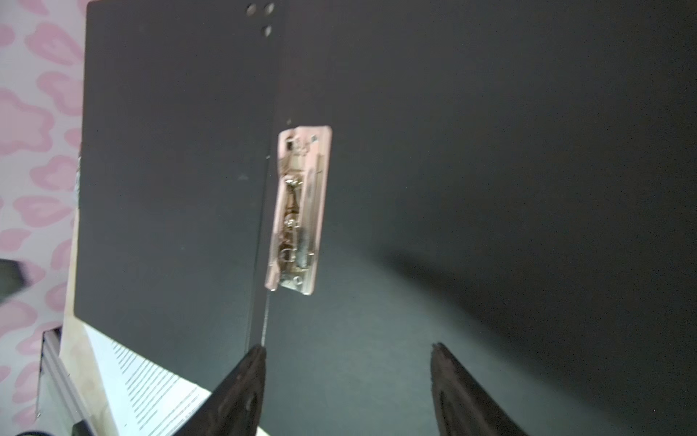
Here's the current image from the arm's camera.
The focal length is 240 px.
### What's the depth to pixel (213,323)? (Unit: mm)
192 mm.

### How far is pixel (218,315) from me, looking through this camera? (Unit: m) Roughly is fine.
0.19 m.

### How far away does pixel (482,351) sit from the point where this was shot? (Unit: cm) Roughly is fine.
11 cm.

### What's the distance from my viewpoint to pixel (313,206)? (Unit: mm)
152 mm.

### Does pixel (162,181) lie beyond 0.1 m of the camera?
Yep.

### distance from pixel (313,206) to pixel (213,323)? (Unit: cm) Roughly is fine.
13 cm.

